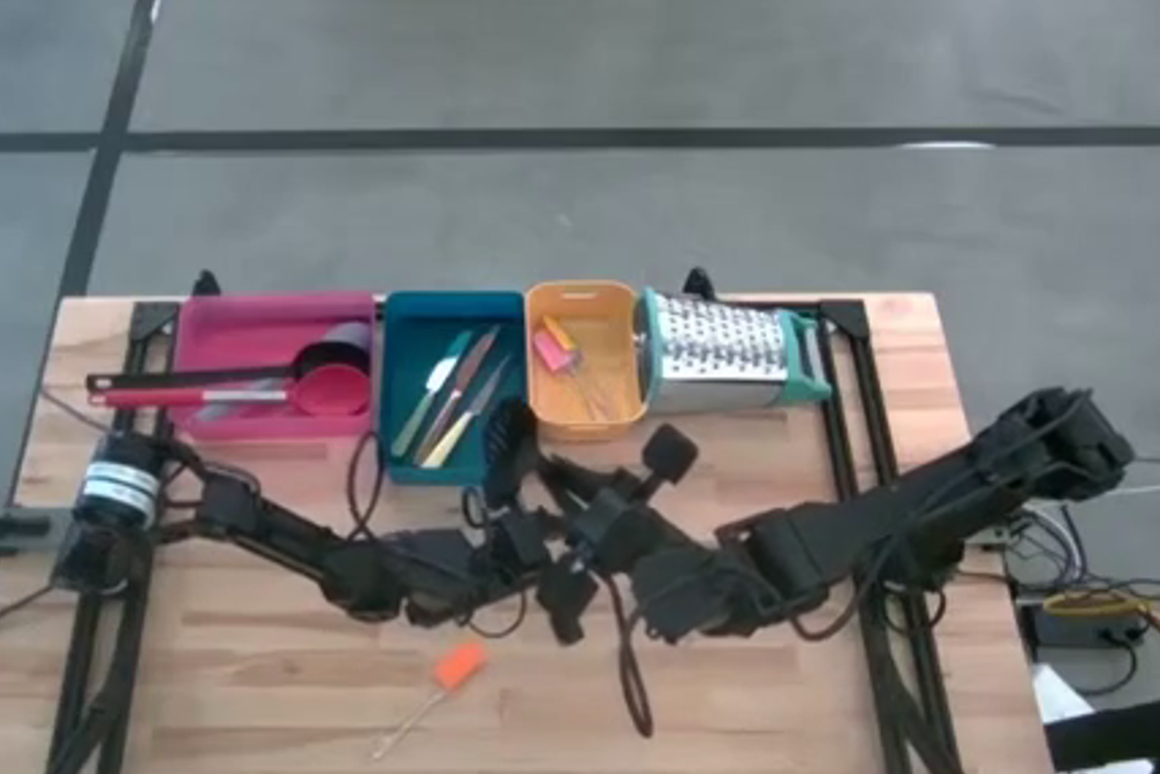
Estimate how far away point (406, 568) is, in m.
0.739
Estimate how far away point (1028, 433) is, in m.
0.639
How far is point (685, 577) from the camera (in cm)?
61.4
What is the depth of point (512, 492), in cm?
82.4
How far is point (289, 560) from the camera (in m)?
0.758
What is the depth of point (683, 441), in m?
0.714
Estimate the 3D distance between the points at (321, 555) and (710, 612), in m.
0.347
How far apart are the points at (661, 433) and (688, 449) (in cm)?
2.8
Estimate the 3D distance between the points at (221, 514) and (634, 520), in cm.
33.0
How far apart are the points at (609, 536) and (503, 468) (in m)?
0.186
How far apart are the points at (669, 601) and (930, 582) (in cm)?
44.3
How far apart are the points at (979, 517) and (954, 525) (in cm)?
3.6
